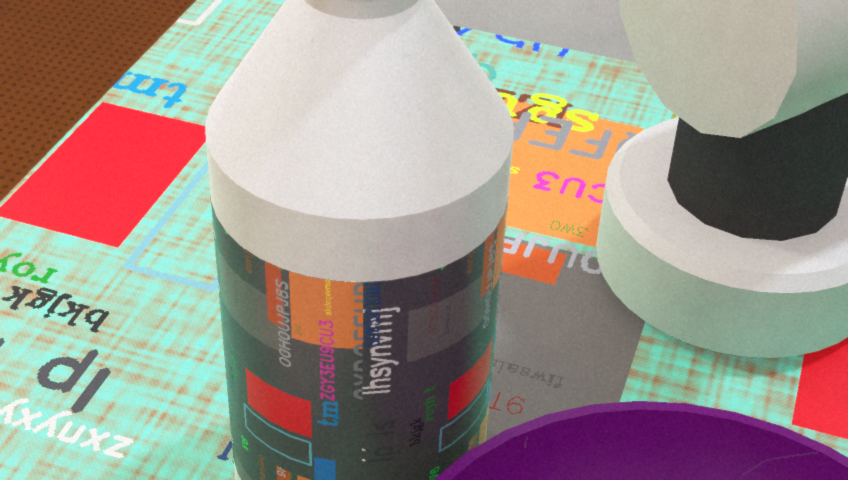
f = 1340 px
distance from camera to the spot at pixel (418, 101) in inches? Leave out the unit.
10.9
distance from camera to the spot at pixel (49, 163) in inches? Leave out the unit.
19.1
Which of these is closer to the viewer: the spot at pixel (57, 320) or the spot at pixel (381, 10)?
spot at pixel (381, 10)
